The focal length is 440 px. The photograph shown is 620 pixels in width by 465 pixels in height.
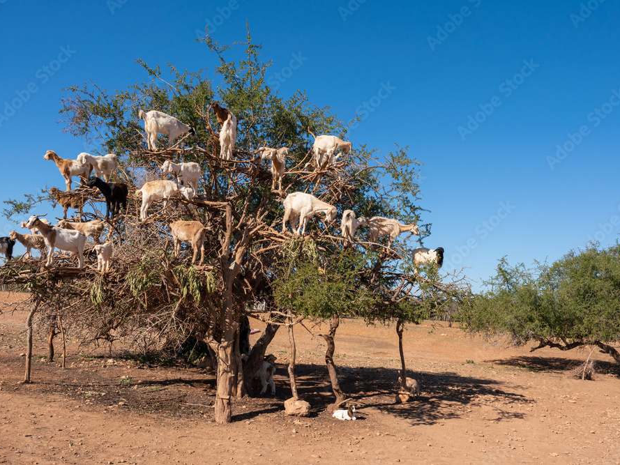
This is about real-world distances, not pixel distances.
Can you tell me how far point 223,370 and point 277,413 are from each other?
6.45 feet

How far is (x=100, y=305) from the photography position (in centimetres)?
961

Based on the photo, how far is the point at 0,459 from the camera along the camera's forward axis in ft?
22.2

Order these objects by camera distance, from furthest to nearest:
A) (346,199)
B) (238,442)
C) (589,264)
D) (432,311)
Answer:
(589,264)
(346,199)
(432,311)
(238,442)

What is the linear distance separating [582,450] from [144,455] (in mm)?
8811

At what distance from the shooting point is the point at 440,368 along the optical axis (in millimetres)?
20029

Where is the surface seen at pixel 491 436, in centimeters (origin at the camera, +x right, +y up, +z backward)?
(407, -458, -1000)

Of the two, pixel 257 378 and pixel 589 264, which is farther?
pixel 589 264

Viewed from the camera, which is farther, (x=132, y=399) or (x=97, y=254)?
(x=132, y=399)

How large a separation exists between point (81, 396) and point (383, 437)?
23.2 ft

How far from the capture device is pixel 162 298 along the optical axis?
31.1ft

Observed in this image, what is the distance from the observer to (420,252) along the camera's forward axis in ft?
33.6

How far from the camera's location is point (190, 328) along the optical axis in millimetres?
10020

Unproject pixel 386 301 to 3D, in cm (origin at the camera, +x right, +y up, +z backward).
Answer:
(184, -167, -1075)

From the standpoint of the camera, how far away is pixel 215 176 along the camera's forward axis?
396 inches

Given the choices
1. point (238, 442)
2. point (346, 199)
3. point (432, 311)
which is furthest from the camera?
point (346, 199)

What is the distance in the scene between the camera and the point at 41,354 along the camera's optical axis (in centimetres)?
1546

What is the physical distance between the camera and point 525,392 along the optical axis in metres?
15.1

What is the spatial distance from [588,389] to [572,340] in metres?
5.94

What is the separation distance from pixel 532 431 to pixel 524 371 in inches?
416

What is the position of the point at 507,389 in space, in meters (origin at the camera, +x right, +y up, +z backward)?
(6.82, -5.42, -15.39)

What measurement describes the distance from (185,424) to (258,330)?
6756 mm

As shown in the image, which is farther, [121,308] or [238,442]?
[121,308]
